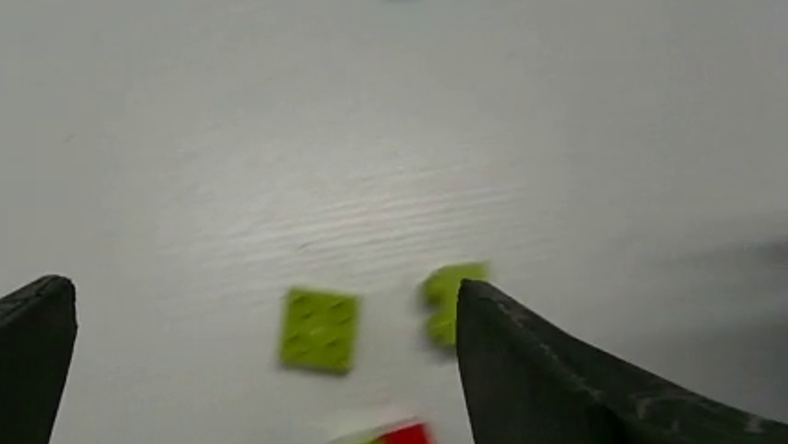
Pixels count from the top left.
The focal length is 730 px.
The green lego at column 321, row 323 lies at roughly 30.4 centimetres from the camera.
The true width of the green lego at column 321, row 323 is 2.9 centimetres.
